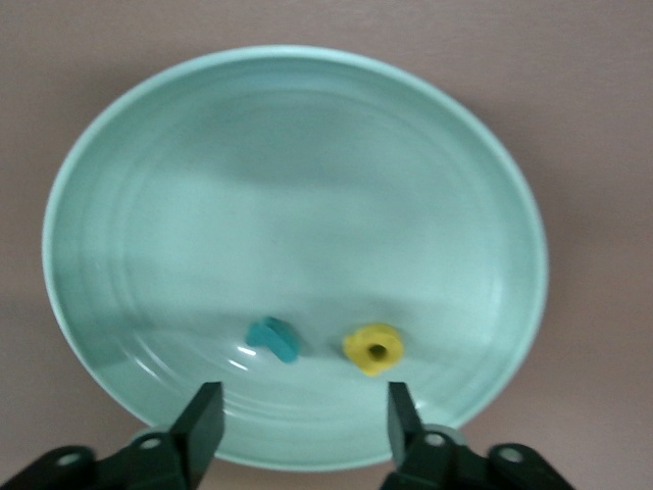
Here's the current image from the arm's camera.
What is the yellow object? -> A small piece with a round hole
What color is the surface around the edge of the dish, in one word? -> Brown
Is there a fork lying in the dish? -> No, there is no fork in the dish.
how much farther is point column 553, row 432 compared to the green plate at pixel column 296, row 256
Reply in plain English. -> My estimate is 6 centimetres.
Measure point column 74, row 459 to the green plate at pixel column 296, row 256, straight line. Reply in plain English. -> Straight line: 10 centimetres.
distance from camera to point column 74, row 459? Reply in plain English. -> Depth: 10 centimetres.
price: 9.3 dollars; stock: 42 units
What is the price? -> The price is 9.3 dollars.
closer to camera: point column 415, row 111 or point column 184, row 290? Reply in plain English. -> I'd say point column 415, row 111.
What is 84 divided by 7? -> It is 12
